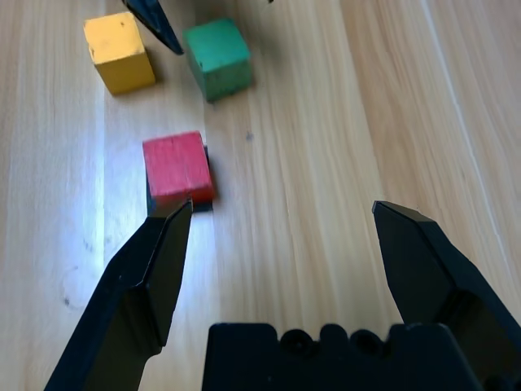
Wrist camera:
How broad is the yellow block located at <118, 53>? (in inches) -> 1.5 in.
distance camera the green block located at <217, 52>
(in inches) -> 9.7 in.
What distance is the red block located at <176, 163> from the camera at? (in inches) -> 8.5 in.
